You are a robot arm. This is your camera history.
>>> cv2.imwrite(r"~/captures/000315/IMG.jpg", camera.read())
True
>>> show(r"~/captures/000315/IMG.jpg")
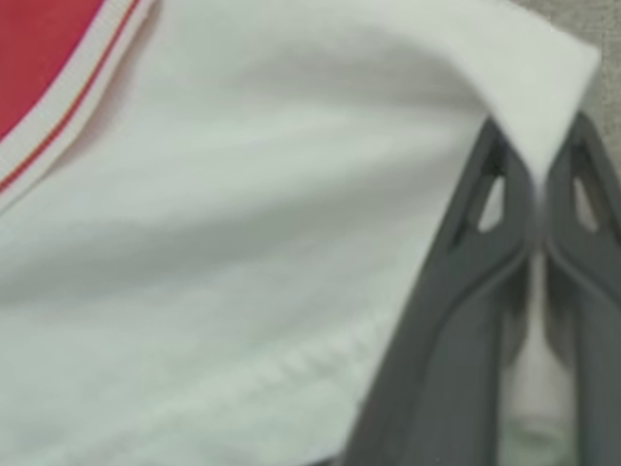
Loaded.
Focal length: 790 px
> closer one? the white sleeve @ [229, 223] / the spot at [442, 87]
The spot at [442, 87].
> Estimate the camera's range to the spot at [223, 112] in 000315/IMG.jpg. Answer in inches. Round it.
6 in.
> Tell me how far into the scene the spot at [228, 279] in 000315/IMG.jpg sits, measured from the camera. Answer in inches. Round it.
6 in.
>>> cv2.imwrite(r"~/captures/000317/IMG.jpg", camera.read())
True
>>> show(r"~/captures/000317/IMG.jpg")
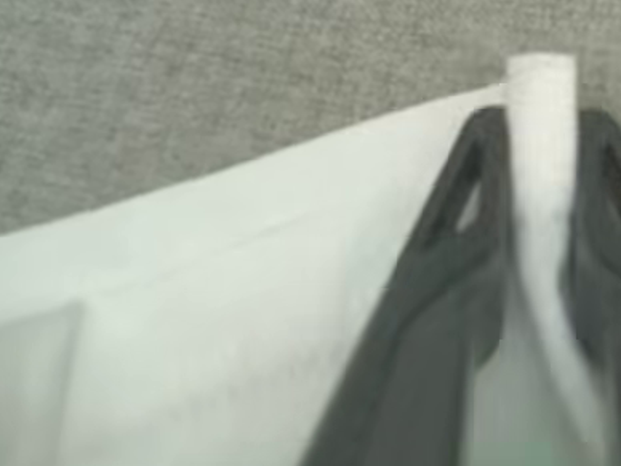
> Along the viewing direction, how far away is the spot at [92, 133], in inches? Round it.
5 in.
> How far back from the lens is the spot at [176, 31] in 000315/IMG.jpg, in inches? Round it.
6 in.
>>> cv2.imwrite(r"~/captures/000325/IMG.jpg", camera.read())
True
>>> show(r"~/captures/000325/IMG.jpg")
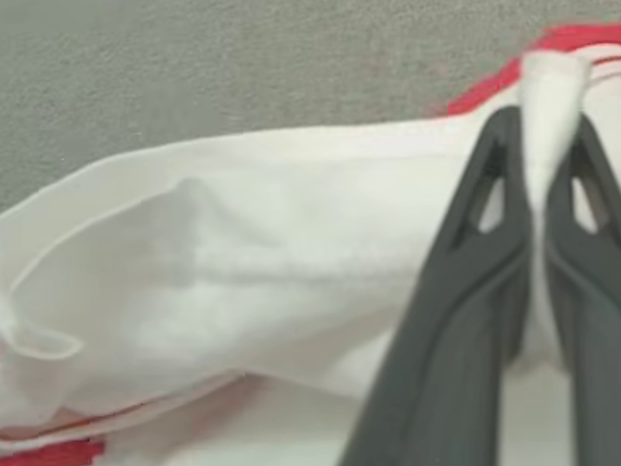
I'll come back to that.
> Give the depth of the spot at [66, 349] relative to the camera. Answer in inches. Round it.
6 in.
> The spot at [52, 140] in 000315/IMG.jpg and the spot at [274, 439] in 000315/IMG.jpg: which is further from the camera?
The spot at [52, 140] in 000315/IMG.jpg.
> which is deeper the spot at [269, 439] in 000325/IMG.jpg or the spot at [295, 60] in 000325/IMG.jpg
The spot at [295, 60] in 000325/IMG.jpg.
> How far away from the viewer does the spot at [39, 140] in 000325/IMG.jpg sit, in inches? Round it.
13 in.
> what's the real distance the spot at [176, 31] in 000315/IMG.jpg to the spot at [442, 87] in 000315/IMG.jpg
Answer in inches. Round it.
2 in.
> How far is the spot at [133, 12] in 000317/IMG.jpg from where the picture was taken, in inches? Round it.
5 in.
